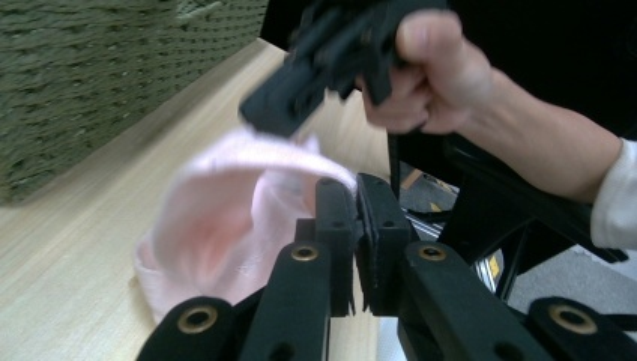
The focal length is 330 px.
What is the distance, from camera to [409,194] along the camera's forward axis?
1.53 meters

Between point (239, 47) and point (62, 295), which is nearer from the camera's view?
point (62, 295)

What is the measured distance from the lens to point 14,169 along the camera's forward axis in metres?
0.17

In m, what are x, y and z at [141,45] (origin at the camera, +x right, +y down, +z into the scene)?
(-0.120, -0.091, 0.219)

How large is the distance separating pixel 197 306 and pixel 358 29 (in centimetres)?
14.0

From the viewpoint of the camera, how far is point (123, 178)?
0.712 ft

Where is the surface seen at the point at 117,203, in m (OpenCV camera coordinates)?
(-0.126, 0.015, 0.203)

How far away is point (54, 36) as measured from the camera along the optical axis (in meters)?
0.15

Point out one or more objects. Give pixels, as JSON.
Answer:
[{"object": "pink cloth", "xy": [227, 218]}]

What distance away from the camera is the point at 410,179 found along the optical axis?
61.69 inches

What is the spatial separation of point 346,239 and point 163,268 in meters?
0.13

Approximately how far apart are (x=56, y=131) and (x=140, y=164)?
0.183 ft

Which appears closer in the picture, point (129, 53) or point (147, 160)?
point (129, 53)

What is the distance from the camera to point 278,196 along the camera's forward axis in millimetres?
242

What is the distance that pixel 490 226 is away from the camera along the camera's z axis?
1.421ft

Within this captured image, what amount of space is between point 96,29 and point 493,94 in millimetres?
263

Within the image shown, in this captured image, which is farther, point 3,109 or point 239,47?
point 239,47

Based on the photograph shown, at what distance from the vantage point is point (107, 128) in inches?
8.77
